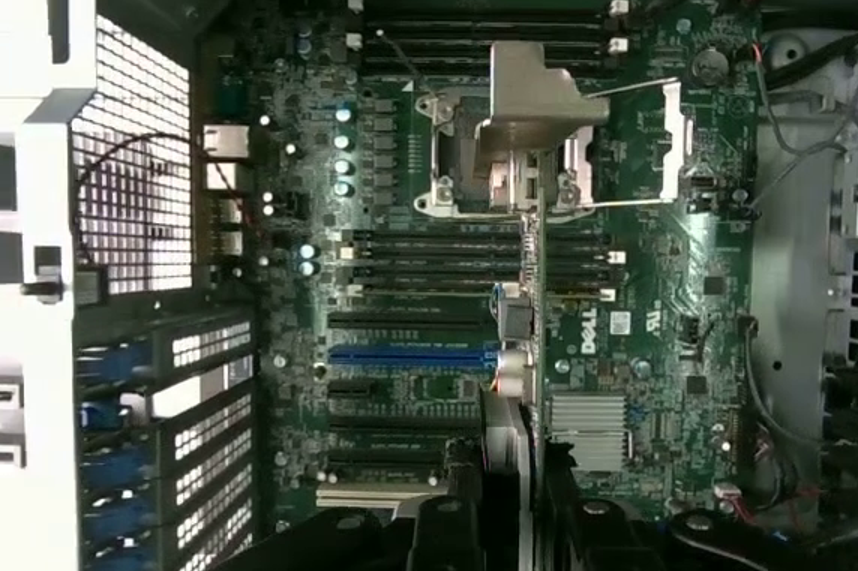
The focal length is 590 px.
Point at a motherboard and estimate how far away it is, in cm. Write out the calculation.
Location: (384, 272)
Edge pixels: (256, 263), (751, 251)
Apparent span = sqrt((751 - 256)**2 + (263 - 251)**2) = 495 px
Physical span ~ 28.1 cm
Depth = focal length * physical span / apparent span = 590 * 28.1 / 495 = 33.5 cm
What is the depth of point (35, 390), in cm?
19.5
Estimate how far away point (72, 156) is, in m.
0.194
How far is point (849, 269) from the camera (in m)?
0.347
